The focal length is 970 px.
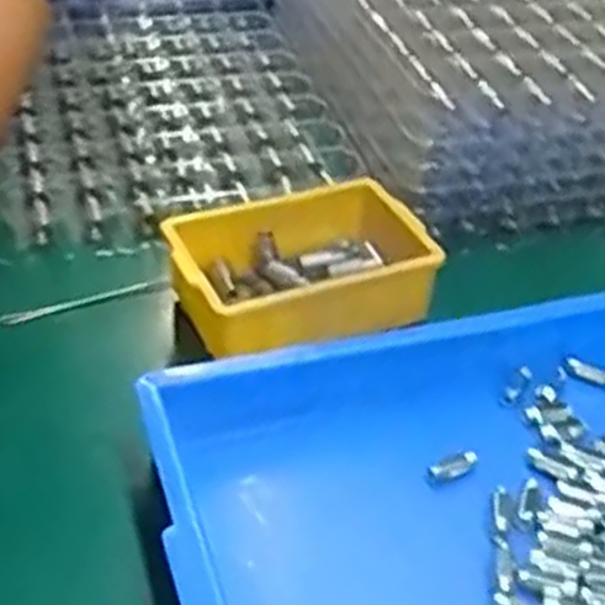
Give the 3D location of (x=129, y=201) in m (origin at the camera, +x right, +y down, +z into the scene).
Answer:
(-0.118, -0.069, 0.684)

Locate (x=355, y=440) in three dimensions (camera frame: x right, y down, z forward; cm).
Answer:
(2.8, 7.3, 50.7)

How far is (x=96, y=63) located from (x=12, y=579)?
0.507 m

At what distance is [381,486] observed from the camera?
19.41 inches

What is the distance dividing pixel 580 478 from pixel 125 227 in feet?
1.141

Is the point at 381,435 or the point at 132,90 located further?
the point at 132,90

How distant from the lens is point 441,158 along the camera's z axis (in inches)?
24.90

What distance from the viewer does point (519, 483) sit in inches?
19.45

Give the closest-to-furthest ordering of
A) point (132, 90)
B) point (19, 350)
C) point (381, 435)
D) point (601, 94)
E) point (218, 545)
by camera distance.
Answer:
point (218, 545) → point (381, 435) → point (19, 350) → point (601, 94) → point (132, 90)

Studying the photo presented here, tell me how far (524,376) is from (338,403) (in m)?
0.121

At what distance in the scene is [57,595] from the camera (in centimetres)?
44.8

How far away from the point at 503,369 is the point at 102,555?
24.7 centimetres

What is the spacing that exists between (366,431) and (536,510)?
0.317 ft

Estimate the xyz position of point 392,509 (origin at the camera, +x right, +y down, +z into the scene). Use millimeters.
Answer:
(46, 105, 485)

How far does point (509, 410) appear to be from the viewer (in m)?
0.538

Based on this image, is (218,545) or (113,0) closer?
(218,545)

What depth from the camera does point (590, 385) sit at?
56.1 centimetres

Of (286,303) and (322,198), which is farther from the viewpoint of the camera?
(322,198)

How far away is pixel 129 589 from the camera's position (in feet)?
1.492

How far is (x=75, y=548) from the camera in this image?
474 millimetres

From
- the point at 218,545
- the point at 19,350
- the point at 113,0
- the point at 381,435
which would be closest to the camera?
the point at 218,545

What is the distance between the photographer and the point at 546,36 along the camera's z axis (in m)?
0.704

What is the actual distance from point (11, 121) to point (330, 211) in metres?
0.275
